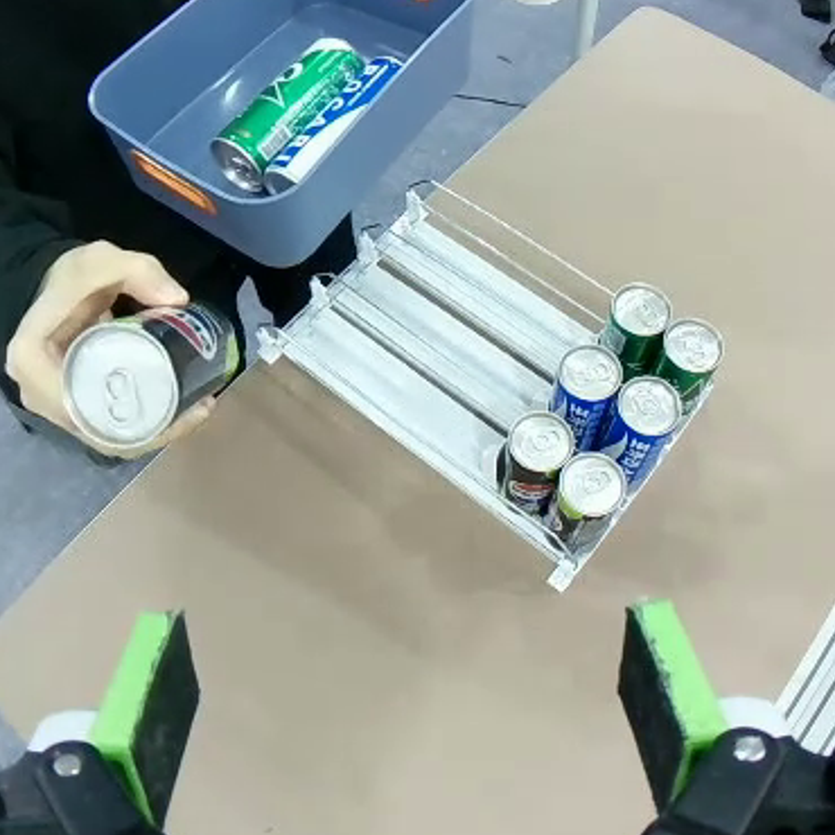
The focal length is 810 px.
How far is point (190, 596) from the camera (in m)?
0.698
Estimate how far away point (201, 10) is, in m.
0.592
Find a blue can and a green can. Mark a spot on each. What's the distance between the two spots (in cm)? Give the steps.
Blue can: at (590, 375), depth ≈ 62.9 cm
Green can: at (283, 109), depth ≈ 56.0 cm
Difference in the image plane ≈ 30.2 cm
Depth difference = 62.9 - 56.0 = 6.9 cm
Straight-line distance = √(difference in the image plane² + depth difference²) = √(30.2² + 6.9²) = 31.0 cm
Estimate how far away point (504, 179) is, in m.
0.908
